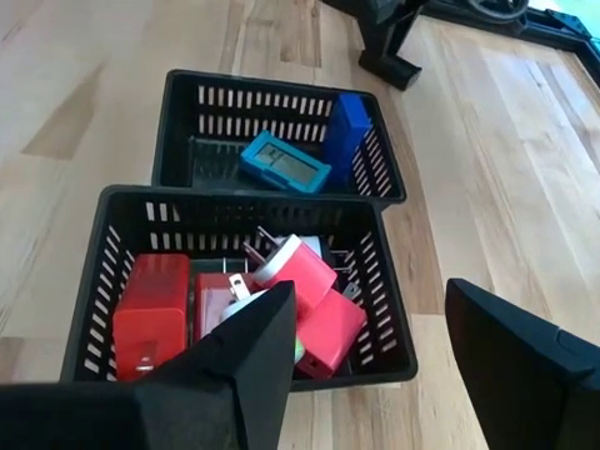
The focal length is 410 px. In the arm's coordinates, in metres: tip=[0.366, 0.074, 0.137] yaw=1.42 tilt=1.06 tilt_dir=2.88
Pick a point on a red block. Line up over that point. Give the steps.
Red block: at (150, 333)
Where the gripper would land: (308, 424)
Error right in the picture ≈ -0.076 m
Error up in the picture ≈ 0.017 m
Picture right, in the arm's axes = (cos(yaw), sin(yaw)) = (cos(1.42), sin(1.42)) = (0.150, 0.989)
Picture up, in the arm's axes = (-sin(yaw), cos(yaw)) = (-0.989, 0.150)
Move = error right × picture right + error up × picture up = -0.076 × (0.150, 0.989) + 0.017 × (-0.989, 0.150) = (-0.028, -0.073) m
Goal = tip + move = (0.366, 0.074) + (-0.028, -0.073) = (0.338, 0.001) m
Distance to move = √((-0.028)² + (-0.073)²) = 0.078 m
Lined up to begin with (within 0.02 m)? 0.078 ≥ 0.02, so no
